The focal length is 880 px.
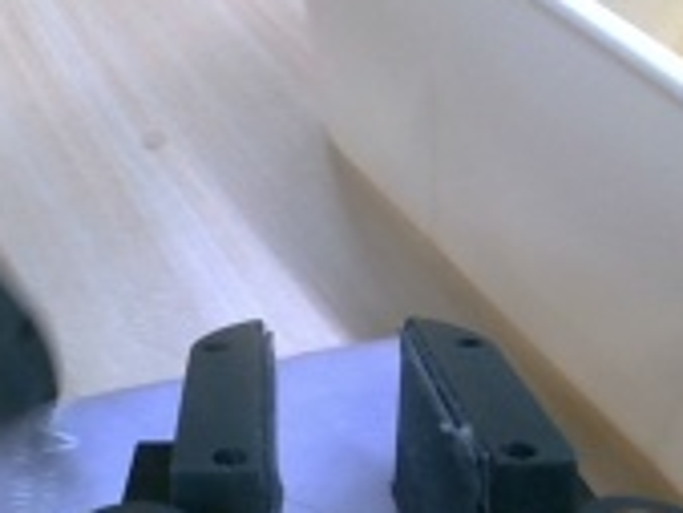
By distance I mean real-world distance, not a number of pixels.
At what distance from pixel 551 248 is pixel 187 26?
13.3 centimetres

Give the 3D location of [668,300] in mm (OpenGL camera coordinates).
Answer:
(42, -6, -119)

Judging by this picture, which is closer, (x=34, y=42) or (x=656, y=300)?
(x=656, y=300)

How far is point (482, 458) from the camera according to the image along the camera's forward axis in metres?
0.071

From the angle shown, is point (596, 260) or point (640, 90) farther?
point (596, 260)

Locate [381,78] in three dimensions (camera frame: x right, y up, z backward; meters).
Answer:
(0.007, 0.031, -0.159)

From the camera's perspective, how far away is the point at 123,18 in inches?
9.32

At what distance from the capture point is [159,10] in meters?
0.238

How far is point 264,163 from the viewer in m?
0.200

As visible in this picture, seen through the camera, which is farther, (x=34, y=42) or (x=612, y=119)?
(x=34, y=42)

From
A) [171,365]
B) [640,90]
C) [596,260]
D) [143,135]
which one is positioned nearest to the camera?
[640,90]

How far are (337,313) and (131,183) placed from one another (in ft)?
0.196

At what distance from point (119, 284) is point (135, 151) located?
3.9 centimetres

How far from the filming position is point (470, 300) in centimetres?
17.4

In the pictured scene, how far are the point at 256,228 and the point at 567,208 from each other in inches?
3.08

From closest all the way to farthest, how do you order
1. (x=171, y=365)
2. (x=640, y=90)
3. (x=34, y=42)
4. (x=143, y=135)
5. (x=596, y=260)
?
(x=640, y=90), (x=596, y=260), (x=171, y=365), (x=143, y=135), (x=34, y=42)

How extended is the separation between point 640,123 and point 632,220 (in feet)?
0.051

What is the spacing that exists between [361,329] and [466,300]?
2.1 cm

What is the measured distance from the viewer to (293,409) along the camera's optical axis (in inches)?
4.65

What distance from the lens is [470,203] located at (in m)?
0.154

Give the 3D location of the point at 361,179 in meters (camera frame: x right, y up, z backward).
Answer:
(0.004, 0.016, -0.195)

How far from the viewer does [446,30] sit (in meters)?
0.132

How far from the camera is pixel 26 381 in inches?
4.65
